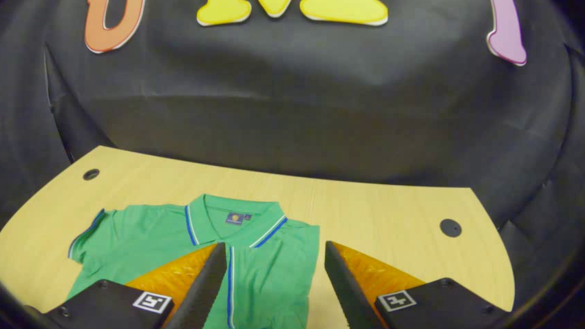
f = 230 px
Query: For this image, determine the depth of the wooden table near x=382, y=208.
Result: Somewhere near 40.8 cm.
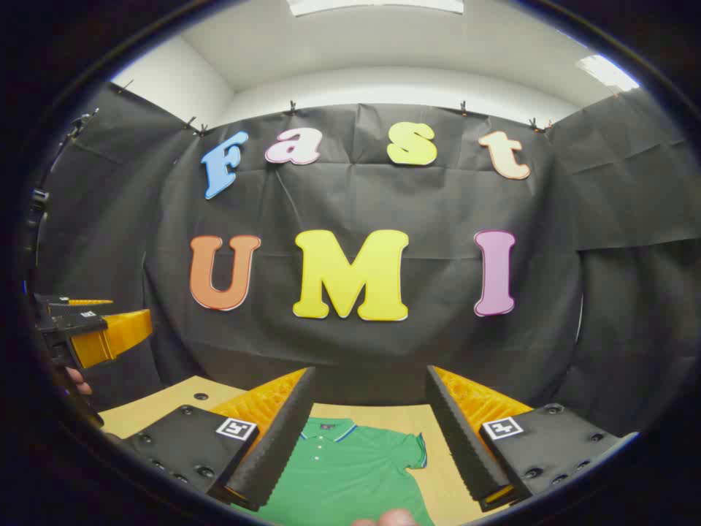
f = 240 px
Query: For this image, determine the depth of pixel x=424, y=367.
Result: Somewhere near 64.9 cm.
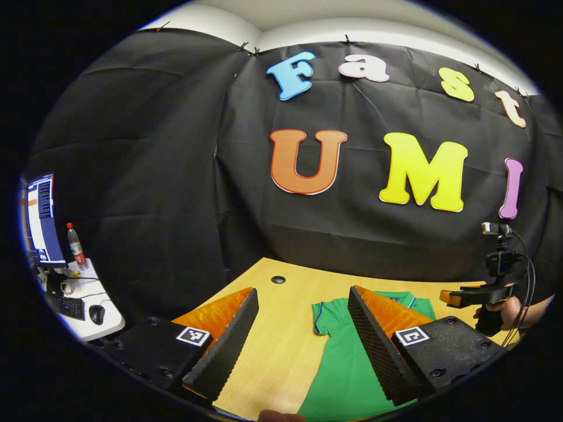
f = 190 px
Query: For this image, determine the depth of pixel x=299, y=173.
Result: Somewhere near 73.7 cm.
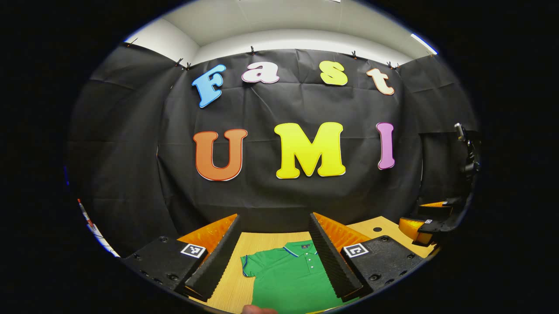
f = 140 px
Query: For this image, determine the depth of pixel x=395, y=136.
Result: Somewhere near 62.3 cm.
